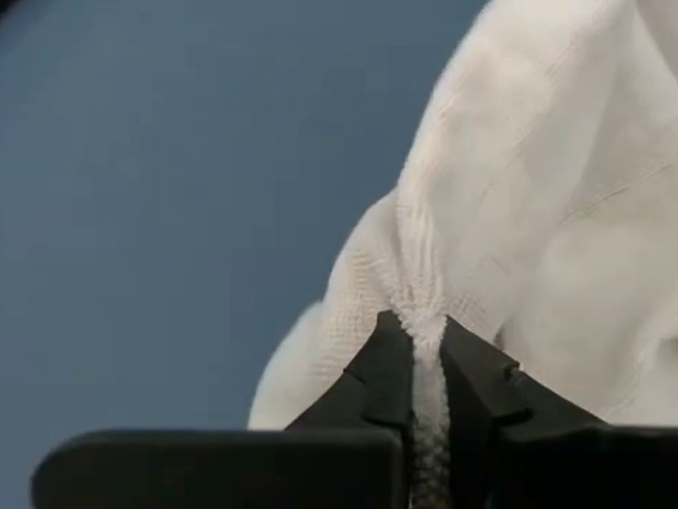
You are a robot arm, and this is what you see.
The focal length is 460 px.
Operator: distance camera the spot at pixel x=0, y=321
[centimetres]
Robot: Roughly 23.7 centimetres
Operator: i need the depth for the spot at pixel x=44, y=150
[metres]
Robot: Roughly 0.267 metres
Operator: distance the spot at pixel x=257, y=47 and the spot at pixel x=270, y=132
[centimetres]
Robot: Roughly 6.0 centimetres
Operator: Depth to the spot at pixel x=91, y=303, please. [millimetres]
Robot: Roughly 236 millimetres
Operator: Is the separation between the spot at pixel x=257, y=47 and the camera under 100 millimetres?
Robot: No
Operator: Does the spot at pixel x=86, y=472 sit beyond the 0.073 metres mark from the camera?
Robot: No
